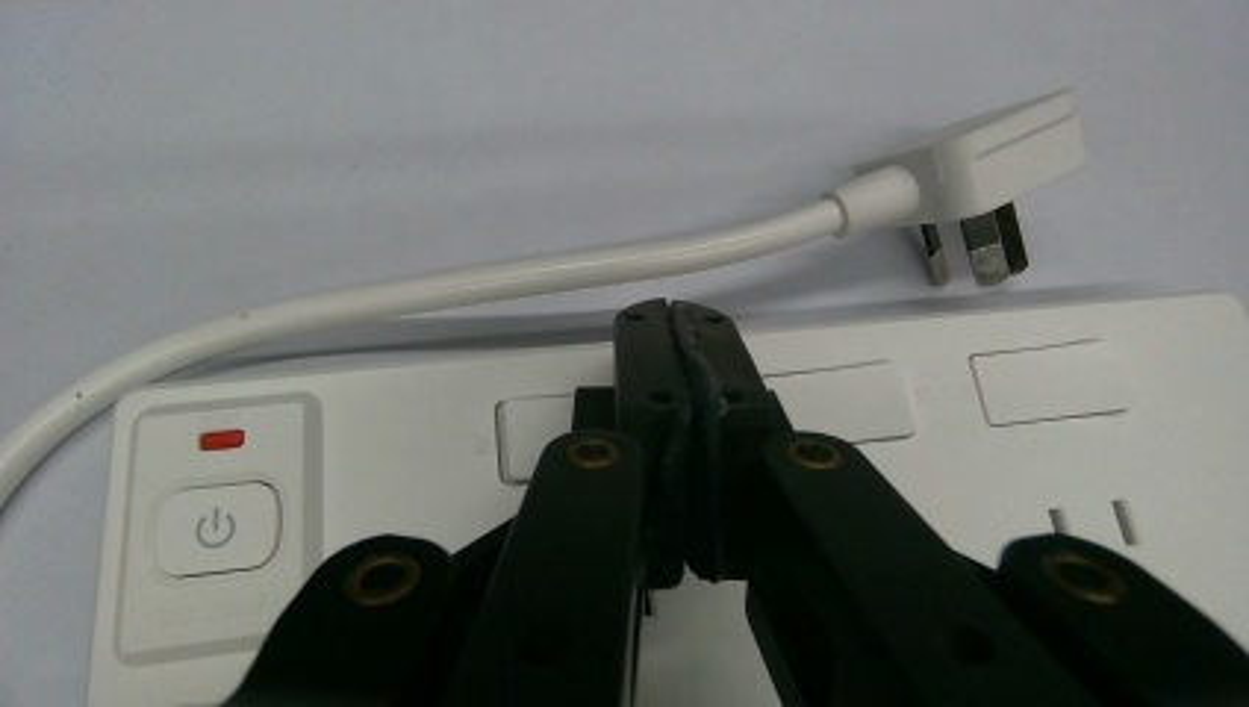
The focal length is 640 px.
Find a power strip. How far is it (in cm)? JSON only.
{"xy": [1047, 419], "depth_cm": 11.7}
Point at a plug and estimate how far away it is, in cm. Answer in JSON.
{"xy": [1008, 151], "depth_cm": 12.3}
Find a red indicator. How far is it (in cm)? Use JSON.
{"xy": [219, 440], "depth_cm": 10.1}
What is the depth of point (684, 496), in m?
0.081
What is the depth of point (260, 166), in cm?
14.5
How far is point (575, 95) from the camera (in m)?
0.158
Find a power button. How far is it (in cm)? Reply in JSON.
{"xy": [219, 522], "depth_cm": 9.7}
